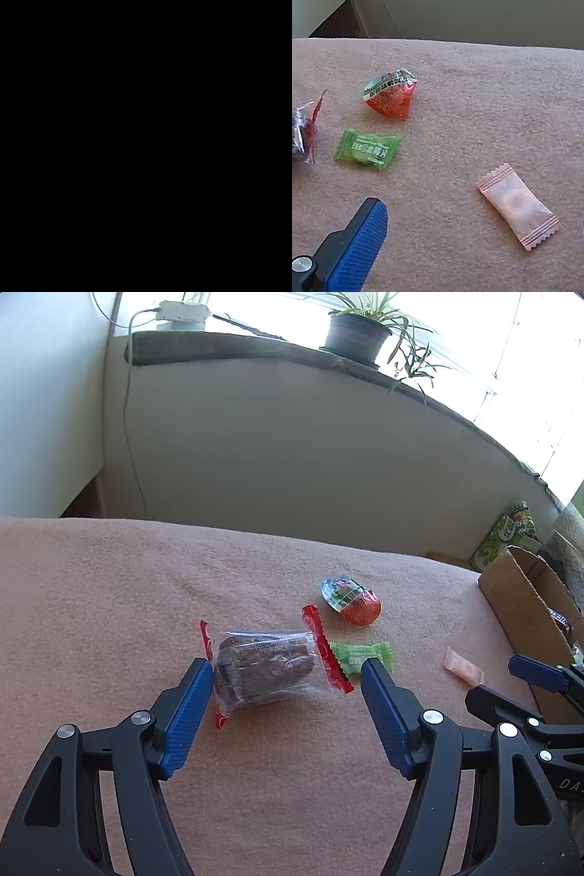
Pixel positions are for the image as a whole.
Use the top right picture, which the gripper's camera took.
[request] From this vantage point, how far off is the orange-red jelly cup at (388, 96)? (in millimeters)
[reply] 198
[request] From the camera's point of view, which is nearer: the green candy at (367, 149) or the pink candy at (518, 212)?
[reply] pink candy
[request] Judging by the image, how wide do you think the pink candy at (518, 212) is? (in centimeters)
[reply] 2.0
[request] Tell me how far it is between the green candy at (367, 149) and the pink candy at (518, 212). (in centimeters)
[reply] 10.3
